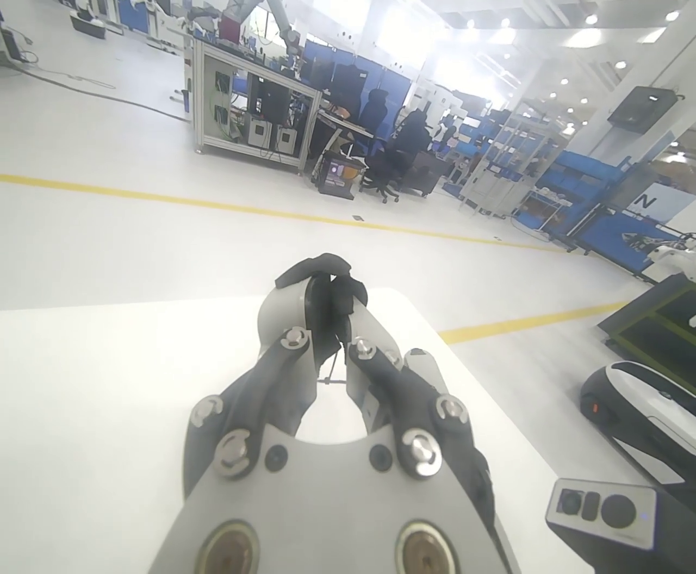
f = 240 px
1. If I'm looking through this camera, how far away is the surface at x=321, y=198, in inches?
Depth: 112.2 in.
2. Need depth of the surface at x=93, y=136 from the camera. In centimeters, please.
Maybe 214.8 cm.
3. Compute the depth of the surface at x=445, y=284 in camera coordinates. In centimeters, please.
The surface at x=445, y=284 sits about 227.5 cm away.
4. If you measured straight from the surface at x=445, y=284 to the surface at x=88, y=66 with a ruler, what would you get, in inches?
That's roughly 234.7 in.
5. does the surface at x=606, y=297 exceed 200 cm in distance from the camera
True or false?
true
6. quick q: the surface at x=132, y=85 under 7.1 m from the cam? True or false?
true
